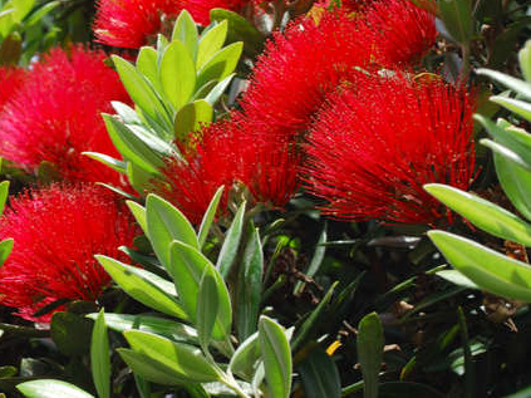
the green leaf at (250,288) depth value = 53.1 cm.
the red bottlebrush flower at (391,147) distance to camera = 49.6 cm.
the spot at pixel (339,163) range from camera = 50.8 cm.
the flower cluster at (59,246) camera range = 58.8 cm.
the spot at pixel (104,86) vs the spot at pixel (259,99) nearer camera = The spot at pixel (259,99).
depth of the spot at pixel (58,119) = 67.9 cm.
